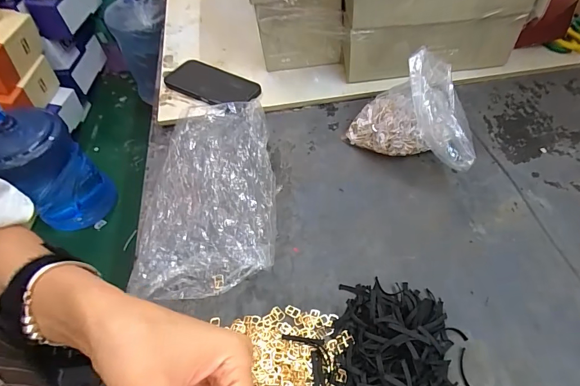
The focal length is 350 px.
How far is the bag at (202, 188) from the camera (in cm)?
48.6
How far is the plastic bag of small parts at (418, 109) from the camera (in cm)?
50.7
